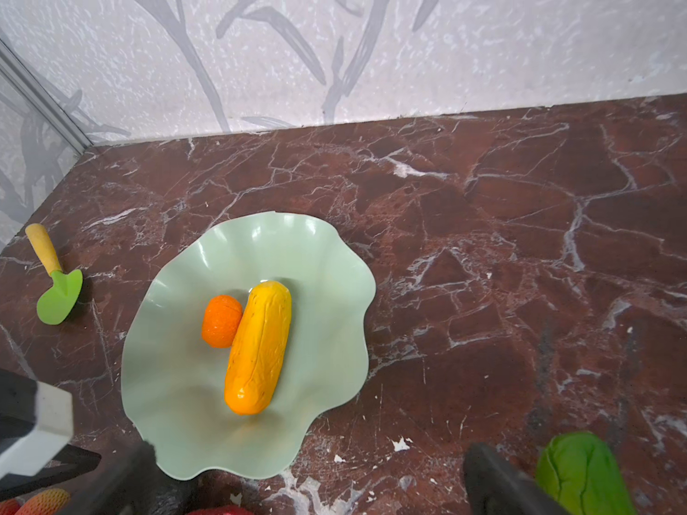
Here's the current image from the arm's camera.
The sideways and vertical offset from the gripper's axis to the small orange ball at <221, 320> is 7.9 centimeters left and 8.1 centimeters down.
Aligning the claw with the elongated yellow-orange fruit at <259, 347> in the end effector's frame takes 3.8 centimeters left and 8.4 centimeters down.
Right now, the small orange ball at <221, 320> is 22.0 centimeters from the gripper tips.
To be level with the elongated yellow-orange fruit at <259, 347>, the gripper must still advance 15.4 centimeters.
